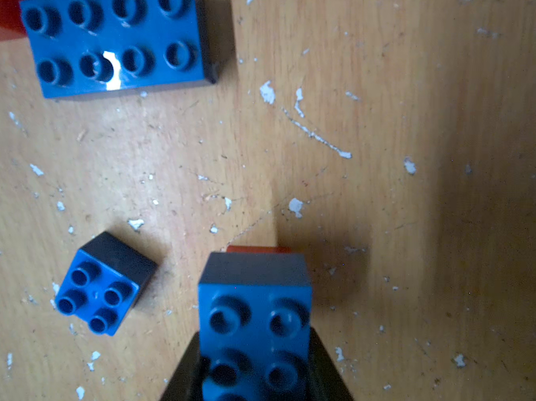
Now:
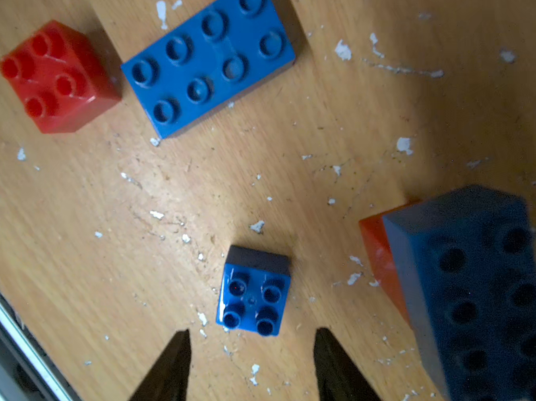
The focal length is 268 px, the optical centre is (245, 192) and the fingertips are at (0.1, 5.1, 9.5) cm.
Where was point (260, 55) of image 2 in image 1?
[165, 60]
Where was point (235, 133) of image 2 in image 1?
[140, 124]
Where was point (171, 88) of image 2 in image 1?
[66, 50]
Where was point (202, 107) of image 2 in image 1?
[93, 84]
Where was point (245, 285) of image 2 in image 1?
[89, 278]
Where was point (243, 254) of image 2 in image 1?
[109, 246]
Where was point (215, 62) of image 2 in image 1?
[118, 45]
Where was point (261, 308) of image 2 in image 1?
[101, 306]
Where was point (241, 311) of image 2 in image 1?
[82, 300]
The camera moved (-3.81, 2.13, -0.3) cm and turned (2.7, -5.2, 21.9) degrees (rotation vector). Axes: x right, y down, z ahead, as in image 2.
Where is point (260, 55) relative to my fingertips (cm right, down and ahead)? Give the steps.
Same point in image 1: (165, 60)
Lens distortion: small
Without the rotation = (165, 60) rotated by (-2.7, 5.2, -21.9) degrees = (153, 111)
Parallax in x = 153 − 260 = -107 px
Pixels from centre = 153 − 245 = -92 px
Depth = (focal length × move right − pixels from centre × move ahead) ÷ parallax = (268 × (-3.81) − (-92) × (-0.3)) ÷ (-107) = (-1021.08 − 27.6) ÷ (-107) = -1048.68 ÷ (-107) = 9.8 cm
Right of the camera ≈ 0.6 cm
Down from the camera ≈ -4.7 cm
From the fingertips = (right, down, depth) − fingertips = (0.6, -4.7, 9.8) − (0.1, 5.1, 9.5) = (0.5, -9.8, 0.3) cm
Between the fingers? no
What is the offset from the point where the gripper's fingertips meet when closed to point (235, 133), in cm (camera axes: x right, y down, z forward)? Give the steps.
Same point in image 1: (140, 124)
Lens distortion: small
Without the rotation = (140, 124) rotated by (-2.7, 5.2, -21.9) degrees = (153, 177)
Parallax in x = 153 − 235 = -82 px
Pixels from centre = 153 − 245 = -92 px
Depth = (focal length × move right − pixels from centre × move ahead) ÷ parallax = (268 × (-3.81) − (-92) × (-0.3)) ÷ (-82) = (-1021.08 − 27.6) ÷ (-82) = -1048.68 ÷ (-82) = 12.8 cm
Right of the camera ≈ -0.4 cm
Down from the camera ≈ -2.6 cm
From the fingertips = (right, down, depth) − fingertips = (-0.4, -2.6, 12.8) − (0.1, 5.1, 9.5) = (-0.5, -7.7, 3.3) cm
Between the fingers? no
